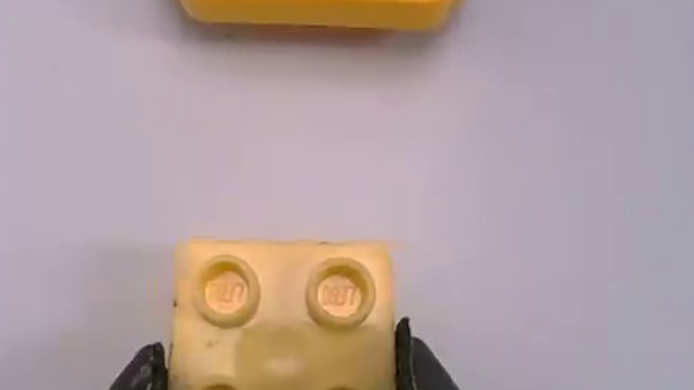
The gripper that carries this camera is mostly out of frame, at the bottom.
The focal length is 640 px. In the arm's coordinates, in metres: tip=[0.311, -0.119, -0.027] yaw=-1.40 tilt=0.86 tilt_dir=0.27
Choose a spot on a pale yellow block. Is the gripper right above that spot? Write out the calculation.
Pale yellow block: pixel (283, 325)
Where the gripper would land: (258, 382)
Offset right in the picture ≈ 0.004 m
Offset up in the picture ≈ 0.007 m
Picture right, in the arm's axes = (cos(yaw), sin(yaw)) = (cos(-1.40), sin(-1.40)) = (0.170, -0.985)
Picture up, in the arm's axes = (-sin(yaw), cos(yaw)) = (0.985, 0.170)
Move = offset right × picture right + offset up × picture up = 0.004 × (0.170, -0.985) + 0.007 × (0.985, 0.170) = (0.008, -0.003) m
Target = tip + move = (0.311, -0.119) + (0.008, -0.003) = (0.319, -0.122) m
Length of the move = √(0.008² + (-0.003)²) = 0.009 m
Lined up (within 0.02 m)? 0.009 < 0.02, so yes
